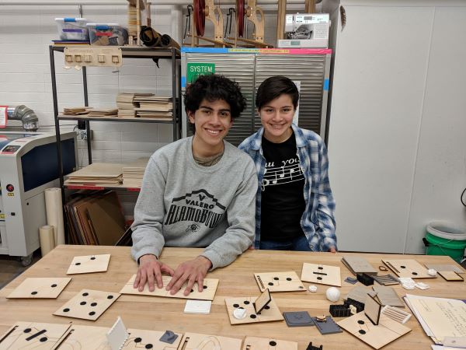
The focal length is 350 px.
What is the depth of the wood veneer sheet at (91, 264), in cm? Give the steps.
Edges: (69, 266), (109, 262)
Real size ≈ 13.6 cm
Apparent size = √((109 - 69)² + (266 - 262)²) = 40 px
Distance from the camera = focal length × real size / apparent size = 350 × 13.6 / 40 = 119.0 cm
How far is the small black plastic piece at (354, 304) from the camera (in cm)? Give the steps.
Edges: (344, 301), (363, 309)
Real size ≈ 6.0 cm
Apparent size = √((363 - 344)² + (309 - 301)²) = 21 px
Distance from the camera = focal length × real size / apparent size = 350 × 6.0 / 21 = 100.0 cm
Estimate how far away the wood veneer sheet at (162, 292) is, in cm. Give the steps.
Edges: (125, 283), (216, 290)
Real size ≈ 27.1 cm
Apparent size = √((216 - 125)² + (290 - 283)²) = 91 px
Distance from the camera = focal length × real size / apparent size = 350 × 27.1 / 91 = 104.2 cm
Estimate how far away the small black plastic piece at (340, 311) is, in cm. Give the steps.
Edges: (328, 311), (350, 310)
Real size ≈ 5.9 cm
Apparent size = √((350 - 328)² + (311 - 310)²) = 22 px
Distance from the camera = focal length × real size / apparent size = 350 × 5.9 / 22 = 93.9 cm
